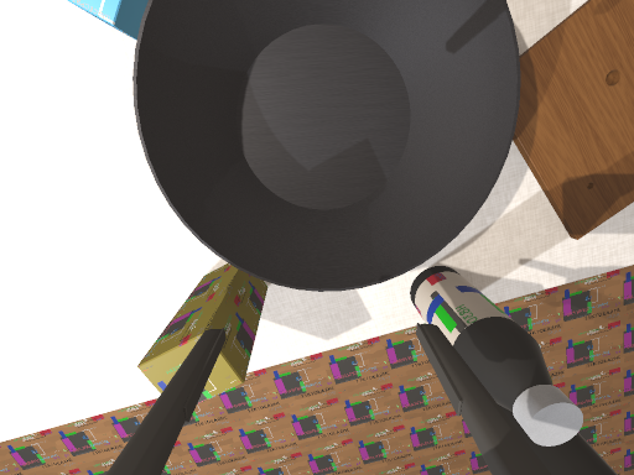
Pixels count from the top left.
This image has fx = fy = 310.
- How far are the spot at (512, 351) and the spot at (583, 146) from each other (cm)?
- 20.3 cm
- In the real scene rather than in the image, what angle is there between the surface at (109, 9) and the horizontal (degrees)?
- 1 degree
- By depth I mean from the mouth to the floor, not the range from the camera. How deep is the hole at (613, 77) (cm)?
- 0.7 cm
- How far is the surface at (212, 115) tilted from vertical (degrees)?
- 37 degrees
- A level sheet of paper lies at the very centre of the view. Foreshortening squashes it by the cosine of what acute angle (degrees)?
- 17 degrees
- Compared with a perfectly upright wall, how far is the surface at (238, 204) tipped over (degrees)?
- 36 degrees
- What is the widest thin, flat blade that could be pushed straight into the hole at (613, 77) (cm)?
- 1.2 cm
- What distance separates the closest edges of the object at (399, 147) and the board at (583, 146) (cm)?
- 4.8 cm
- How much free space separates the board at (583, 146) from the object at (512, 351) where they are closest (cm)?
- 10.6 cm
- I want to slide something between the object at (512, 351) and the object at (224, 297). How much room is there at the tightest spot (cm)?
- 14.3 cm
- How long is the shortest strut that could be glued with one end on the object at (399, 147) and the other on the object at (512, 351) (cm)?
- 4.9 cm
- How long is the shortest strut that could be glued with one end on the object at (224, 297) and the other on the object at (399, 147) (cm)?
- 1.7 cm
